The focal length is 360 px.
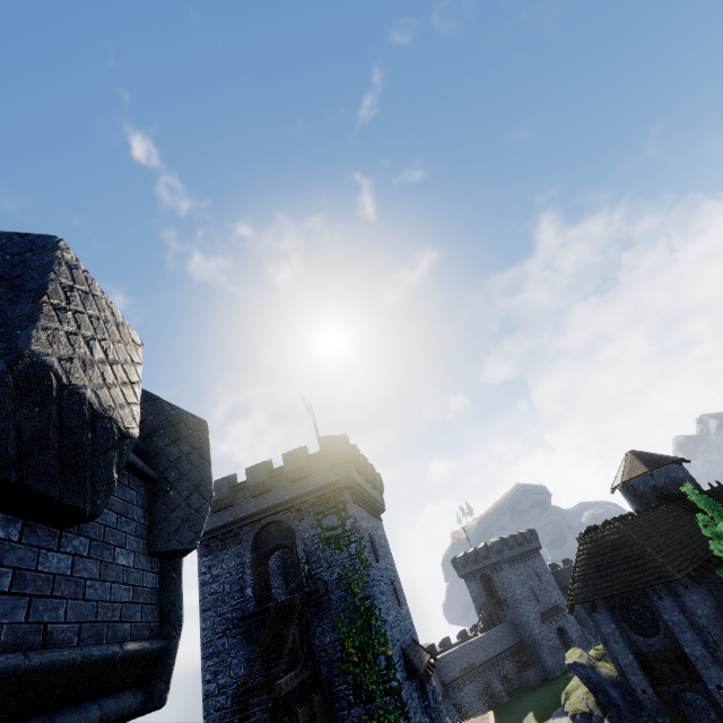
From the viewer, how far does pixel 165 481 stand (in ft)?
14.7

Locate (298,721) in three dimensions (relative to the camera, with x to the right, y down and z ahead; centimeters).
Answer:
(-216, 1241, 1247)

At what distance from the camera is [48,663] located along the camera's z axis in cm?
232

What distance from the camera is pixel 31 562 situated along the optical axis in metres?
2.45

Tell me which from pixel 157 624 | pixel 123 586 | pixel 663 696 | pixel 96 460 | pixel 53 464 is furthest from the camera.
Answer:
pixel 663 696

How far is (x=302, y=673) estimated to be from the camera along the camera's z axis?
15195 millimetres

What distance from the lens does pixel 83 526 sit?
120 inches

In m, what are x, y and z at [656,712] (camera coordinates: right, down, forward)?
(15.92, 18.91, 19.48)

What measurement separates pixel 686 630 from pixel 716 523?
6.39 m

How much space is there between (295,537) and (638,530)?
21545 mm

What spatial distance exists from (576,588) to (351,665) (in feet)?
51.6

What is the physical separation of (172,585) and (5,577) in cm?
222

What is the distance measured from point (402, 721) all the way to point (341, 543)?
761 cm

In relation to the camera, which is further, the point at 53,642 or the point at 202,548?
the point at 202,548

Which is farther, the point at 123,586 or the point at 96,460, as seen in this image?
the point at 123,586

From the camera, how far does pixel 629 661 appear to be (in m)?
20.6

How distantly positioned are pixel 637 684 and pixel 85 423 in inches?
1199

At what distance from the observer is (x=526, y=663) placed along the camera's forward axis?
51.5m

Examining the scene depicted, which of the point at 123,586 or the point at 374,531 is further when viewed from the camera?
the point at 374,531

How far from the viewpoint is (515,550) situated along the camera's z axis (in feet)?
192

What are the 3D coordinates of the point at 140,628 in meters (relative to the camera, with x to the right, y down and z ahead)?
(-2.13, 2.58, 3.49)

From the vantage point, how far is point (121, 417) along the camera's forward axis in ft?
9.96

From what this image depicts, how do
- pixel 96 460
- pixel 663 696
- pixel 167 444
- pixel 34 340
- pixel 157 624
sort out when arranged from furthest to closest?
1. pixel 663 696
2. pixel 167 444
3. pixel 157 624
4. pixel 96 460
5. pixel 34 340
